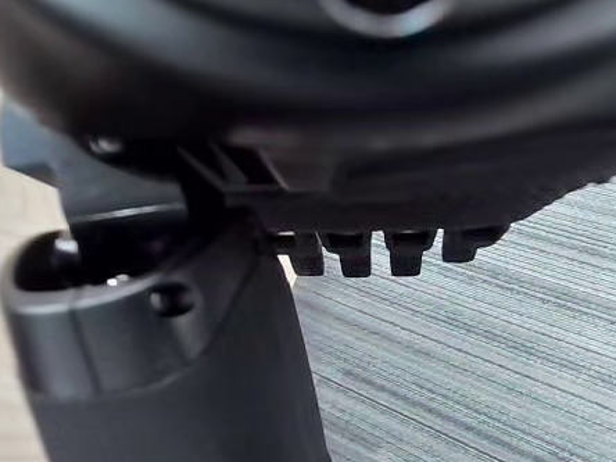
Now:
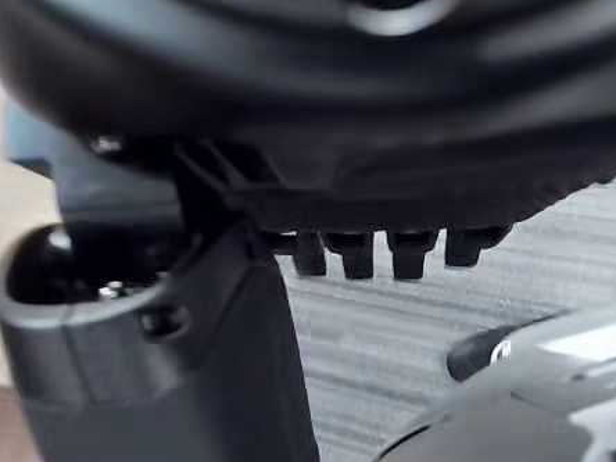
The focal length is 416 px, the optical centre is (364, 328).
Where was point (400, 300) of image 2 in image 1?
[446, 423]
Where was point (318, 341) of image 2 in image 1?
[353, 448]
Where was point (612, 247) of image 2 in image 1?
out of view
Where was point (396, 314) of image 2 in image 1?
[440, 438]
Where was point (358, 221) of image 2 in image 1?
on the gripper
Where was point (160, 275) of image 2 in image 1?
on the gripper
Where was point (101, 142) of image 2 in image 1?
on the gripper
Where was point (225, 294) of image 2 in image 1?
on the gripper
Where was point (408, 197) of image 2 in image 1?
on the gripper
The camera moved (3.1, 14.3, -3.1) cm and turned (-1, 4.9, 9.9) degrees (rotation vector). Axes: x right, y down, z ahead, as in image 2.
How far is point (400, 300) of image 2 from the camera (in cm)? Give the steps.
Match in image 1: (446, 423)
Lens distortion: small
Without the rotation = (446, 423) rotated by (1, -4.9, -9.9) degrees = (424, 402)
Parallax in y = 402 - 300 = 102 px
Pixels from centre = 402 - 328 = 74 px
Depth = (focal length * move down - pixels from centre * move ahead) / parallax = (416 * 14.3 - 74 * (-3.1)) / 102 = (5948.8 - (-229.4)) / 102 = 6178.2 / 102 = 60.6 cm
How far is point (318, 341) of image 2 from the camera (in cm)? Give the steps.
Match in image 1: (353, 448)
Lens distortion: small
Without the rotation = (353, 448) rotated by (1, -4.9, -9.9) degrees = (338, 444)
Parallax in y = 444 - 341 = 103 px
Pixels from centre = 444 - 328 = 116 px
Depth = (focal length * move down - pixels from centre * move ahead) / parallax = (416 * 14.3 - 116 * (-3.1)) / 103 = (5948.8 - (-359.6)) / 103 = 6308.4 / 103 = 61.2 cm
